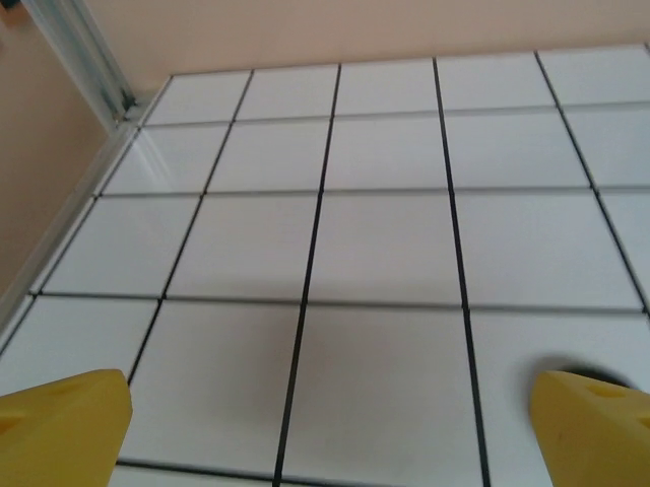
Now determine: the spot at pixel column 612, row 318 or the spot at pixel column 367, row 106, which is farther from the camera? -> The spot at pixel column 367, row 106
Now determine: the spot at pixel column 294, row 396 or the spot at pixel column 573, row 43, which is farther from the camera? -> The spot at pixel column 573, row 43
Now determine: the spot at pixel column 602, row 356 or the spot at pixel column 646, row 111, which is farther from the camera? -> The spot at pixel column 646, row 111
